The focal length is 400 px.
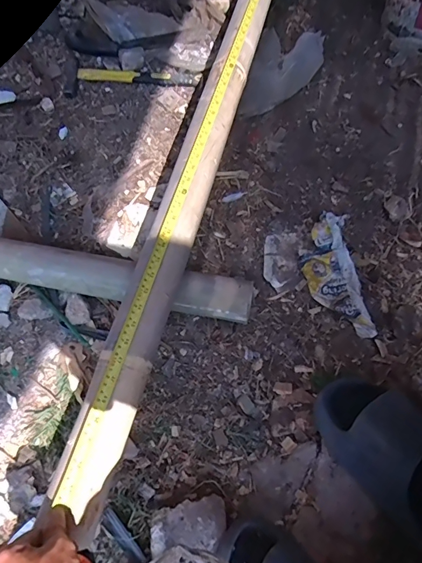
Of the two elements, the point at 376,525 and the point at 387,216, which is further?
the point at 387,216

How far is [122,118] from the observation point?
2.973ft

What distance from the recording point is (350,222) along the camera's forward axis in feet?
2.53

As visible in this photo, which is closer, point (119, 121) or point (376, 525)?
point (376, 525)

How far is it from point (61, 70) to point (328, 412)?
3.127ft

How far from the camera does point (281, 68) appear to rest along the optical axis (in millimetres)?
901

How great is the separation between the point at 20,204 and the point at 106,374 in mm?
487

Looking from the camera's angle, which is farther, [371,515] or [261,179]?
[261,179]

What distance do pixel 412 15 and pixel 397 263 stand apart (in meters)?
0.57

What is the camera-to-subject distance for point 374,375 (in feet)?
2.11

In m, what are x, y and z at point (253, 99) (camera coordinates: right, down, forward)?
(0.092, -0.392, 0.867)

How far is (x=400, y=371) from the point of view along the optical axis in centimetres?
64.5

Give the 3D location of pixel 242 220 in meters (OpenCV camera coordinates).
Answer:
(0.061, -0.118, 0.776)

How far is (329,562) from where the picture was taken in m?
0.54

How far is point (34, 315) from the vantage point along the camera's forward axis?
695mm

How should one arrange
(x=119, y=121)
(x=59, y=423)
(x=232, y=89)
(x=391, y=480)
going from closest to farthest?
(x=391, y=480) < (x=59, y=423) < (x=232, y=89) < (x=119, y=121)

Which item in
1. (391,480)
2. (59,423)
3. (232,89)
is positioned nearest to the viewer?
(391,480)

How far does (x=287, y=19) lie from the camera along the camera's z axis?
1.01 m

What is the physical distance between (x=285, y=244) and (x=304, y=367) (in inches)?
9.16

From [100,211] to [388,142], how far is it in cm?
59.9

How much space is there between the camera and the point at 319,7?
40.59 inches

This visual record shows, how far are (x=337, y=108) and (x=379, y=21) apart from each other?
28.7 cm

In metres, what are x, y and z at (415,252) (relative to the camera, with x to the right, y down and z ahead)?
(0.377, -0.054, 0.744)
